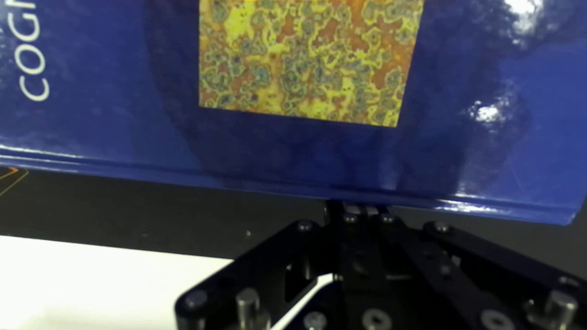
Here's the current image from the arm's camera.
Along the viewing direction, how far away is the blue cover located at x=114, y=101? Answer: Looks like 0.121 meters.
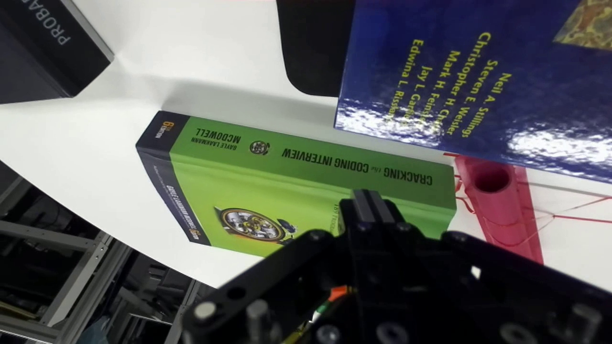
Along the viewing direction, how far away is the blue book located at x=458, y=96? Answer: Looks like 0.162 meters.
